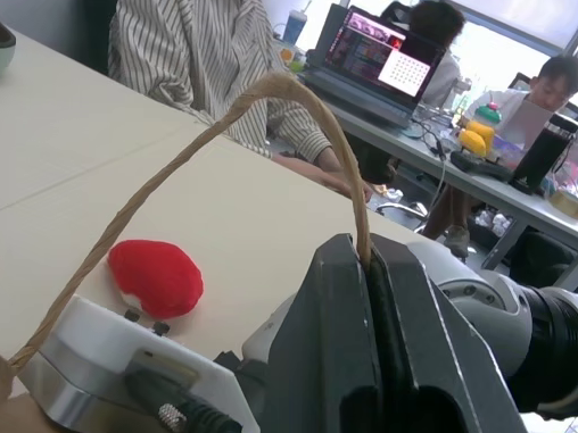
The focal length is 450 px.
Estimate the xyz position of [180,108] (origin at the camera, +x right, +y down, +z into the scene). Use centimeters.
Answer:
(-22.0, -22.0, 92.0)

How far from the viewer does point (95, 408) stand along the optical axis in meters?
0.137

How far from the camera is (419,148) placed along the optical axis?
1.095 meters

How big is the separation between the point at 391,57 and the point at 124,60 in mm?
709

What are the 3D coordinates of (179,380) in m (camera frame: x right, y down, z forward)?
(-0.035, 0.052, 0.143)

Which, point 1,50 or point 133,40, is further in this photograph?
point 133,40

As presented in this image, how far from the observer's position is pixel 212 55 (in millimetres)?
1017

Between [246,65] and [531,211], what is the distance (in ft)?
2.543

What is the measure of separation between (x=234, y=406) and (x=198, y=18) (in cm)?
95.0

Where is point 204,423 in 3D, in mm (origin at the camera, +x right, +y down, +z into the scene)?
(-25, 61, 132)

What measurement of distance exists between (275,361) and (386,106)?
120.4cm

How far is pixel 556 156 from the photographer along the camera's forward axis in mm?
1037

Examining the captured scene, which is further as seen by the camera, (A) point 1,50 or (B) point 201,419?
(A) point 1,50

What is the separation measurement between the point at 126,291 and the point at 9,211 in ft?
0.413

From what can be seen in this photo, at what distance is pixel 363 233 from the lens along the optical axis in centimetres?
8.5

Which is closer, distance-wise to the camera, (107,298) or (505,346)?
(505,346)

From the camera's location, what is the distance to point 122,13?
35.28 inches

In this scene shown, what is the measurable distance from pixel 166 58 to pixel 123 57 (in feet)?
0.270

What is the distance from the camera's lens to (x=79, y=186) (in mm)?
431

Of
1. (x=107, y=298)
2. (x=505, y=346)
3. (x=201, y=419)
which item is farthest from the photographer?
(x=107, y=298)

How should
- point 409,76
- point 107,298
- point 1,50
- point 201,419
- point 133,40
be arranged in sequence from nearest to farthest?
point 201,419 → point 107,298 → point 1,50 → point 133,40 → point 409,76

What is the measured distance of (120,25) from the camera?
2.917 feet

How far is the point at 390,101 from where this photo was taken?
1.248 metres
